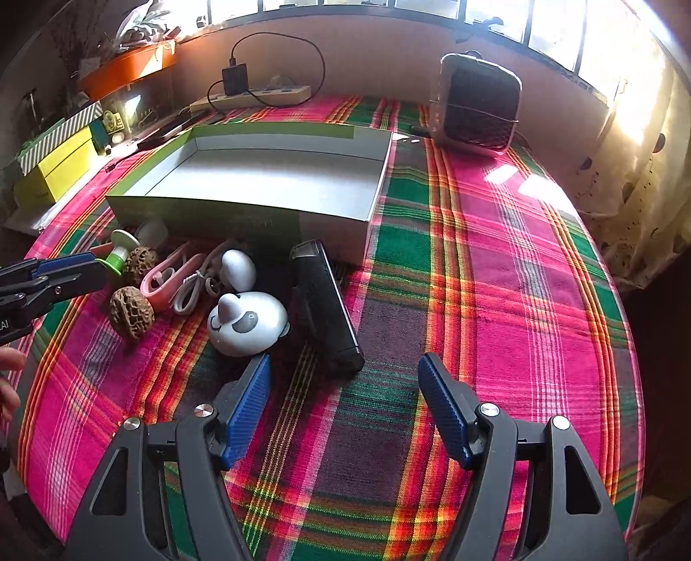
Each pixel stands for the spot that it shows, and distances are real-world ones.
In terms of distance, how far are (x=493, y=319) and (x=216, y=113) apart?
553mm

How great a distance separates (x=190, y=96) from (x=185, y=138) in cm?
44.6

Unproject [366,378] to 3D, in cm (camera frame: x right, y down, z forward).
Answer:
(1.1, 4.3, 12.2)

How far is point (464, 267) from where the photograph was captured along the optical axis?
16.6cm

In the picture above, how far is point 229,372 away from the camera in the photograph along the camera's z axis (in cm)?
12.0

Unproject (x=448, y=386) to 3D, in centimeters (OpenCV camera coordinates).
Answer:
(3.8, 3.5, 8.6)

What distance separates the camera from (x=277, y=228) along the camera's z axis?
150mm

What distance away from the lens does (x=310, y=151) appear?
250 mm

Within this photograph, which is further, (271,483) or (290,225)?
(290,225)

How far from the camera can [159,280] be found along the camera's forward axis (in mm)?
135

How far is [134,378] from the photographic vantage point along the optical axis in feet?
0.361

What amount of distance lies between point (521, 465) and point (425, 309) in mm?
105

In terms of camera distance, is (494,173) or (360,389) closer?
(360,389)

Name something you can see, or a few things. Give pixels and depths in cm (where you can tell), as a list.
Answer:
- dark-grilled appliance (477, 106): 22.8 cm
- curtain (639, 181)

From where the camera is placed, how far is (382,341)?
0.134 meters

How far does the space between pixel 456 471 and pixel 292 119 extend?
1.422 ft

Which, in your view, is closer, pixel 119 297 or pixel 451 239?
pixel 119 297

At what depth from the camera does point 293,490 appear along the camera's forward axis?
89mm
